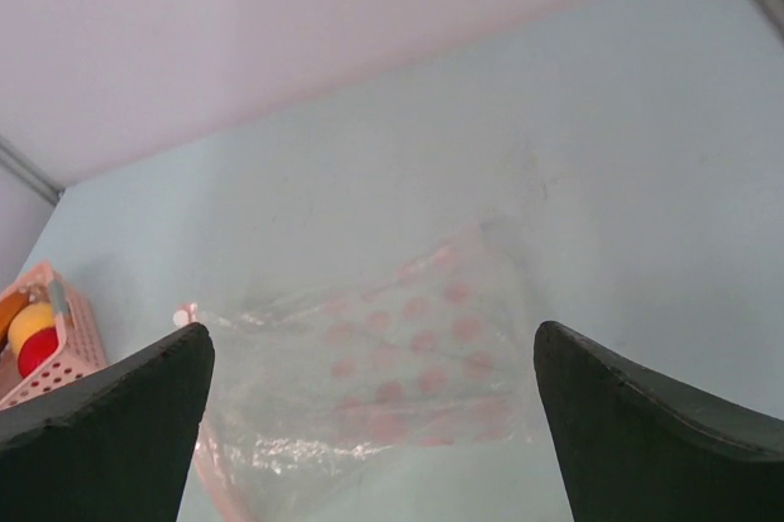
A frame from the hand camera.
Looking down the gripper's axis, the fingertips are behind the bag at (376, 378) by 6.0 in.
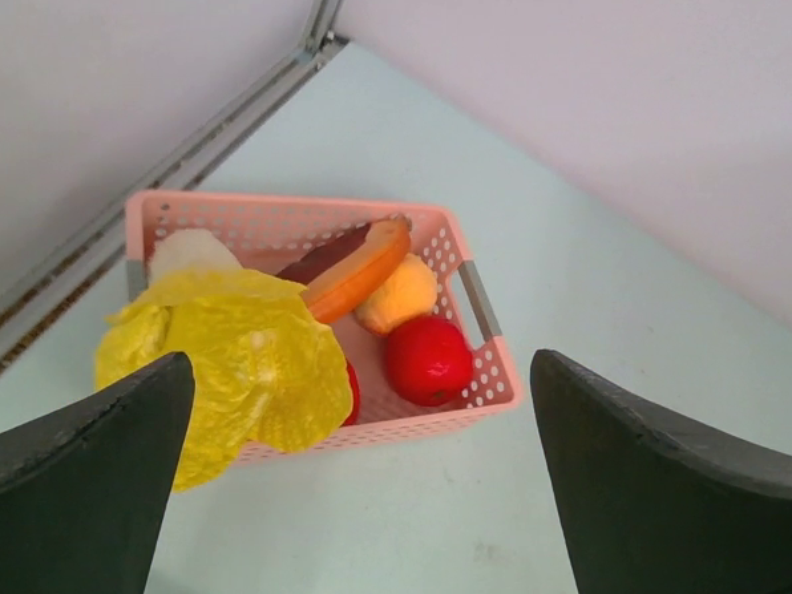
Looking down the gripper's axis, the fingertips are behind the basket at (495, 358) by 7.3 in.
